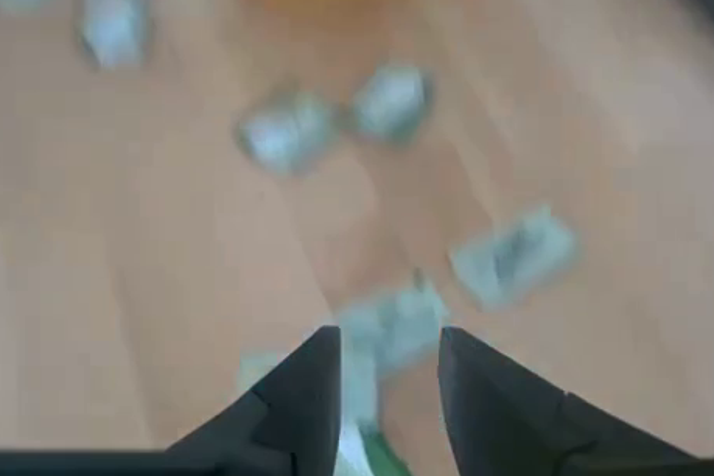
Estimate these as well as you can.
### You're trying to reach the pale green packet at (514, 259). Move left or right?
right

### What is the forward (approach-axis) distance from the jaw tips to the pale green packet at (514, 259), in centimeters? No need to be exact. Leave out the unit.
14

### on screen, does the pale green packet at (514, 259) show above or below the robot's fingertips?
above

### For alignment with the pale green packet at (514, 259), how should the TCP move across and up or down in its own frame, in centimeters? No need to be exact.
right: 8, down: 3

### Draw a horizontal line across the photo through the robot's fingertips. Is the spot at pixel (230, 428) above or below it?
below

